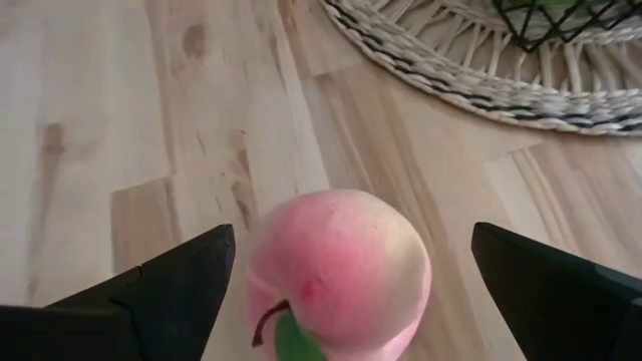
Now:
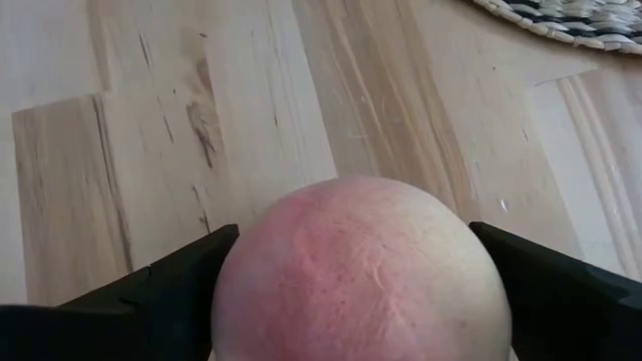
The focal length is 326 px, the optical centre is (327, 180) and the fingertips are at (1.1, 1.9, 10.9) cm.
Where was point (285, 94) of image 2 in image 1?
[303, 174]
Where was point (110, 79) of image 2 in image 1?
[177, 165]
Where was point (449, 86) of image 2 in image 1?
[427, 161]
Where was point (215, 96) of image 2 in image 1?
[252, 177]
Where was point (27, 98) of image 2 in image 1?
[120, 181]
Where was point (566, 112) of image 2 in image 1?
[520, 177]
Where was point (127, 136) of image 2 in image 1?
[188, 208]
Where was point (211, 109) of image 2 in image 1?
[249, 187]
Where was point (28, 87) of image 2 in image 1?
[121, 174]
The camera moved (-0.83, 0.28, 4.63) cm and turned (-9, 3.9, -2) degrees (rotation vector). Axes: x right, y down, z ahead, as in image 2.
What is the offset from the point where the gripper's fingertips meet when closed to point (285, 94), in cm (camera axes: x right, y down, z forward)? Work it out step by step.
Match in image 1: (303, 174)
Lens distortion: small
Corrected for the turn = (303, 174) rotated by (9, -3.9, 2) degrees = (281, 121)
Disparity in y = 121 - 94 = 27 px
Pixels from centre = 121 - 180 = -59 px
Depth = (focal length * move down - pixels from centre * move ahead) / disparity = (326 * 0.28 - (-59) * 4.63) / 27 = (91.28 - (-273.17)) / 27 = 364.45 / 27 = 13.5 cm
Right of the camera = (x - centre x) * depth / focal length = (285 - 327) * 13.5 / 326 = -1.7 cm
Down from the camera = (y - centre y) * depth / focal length = (94 - 180) * 13.5 / 326 = -3.6 cm
Offset = (right, down, depth) - fingertips = (-1.7, -3.6, 13.5) - (1.1, 1.9, 10.9) = (-2.8, -5.5, 2.6) cm
Would closing now pinch that exact spot? no
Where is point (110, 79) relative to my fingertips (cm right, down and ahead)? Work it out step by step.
Match in image 1: (177, 165)
Lens distortion: small
Corrected for the turn = (177, 165) rotated by (9, -3.9, 2) degrees = (147, 105)
Disparity in x = 147 - 110 = 37 px
Pixels from centre = 147 - 327 = -180 px
Depth = (focal length * move right - pixels from centre * move ahead) / disparity = (326 * (-0.83) - (-180) * 4.63) / 37 = (-270.58 - (-833.4)) / 37 = 562.82 / 37 = 15.2 cm
Right of the camera = (x - centre x) * depth / focal length = (110 - 327) * 15.2 / 326 = -10.1 cm
Down from the camera = (y - centre y) * depth / focal length = (79 - 180) * 15.2 / 326 = -4.7 cm
Offset = (right, down, depth) - fingertips = (-10.1, -4.7, 15.2) - (1.1, 1.9, 10.9) = (-11.2, -6.6, 4.3) cm
Would closing now pinch that exact spot? no
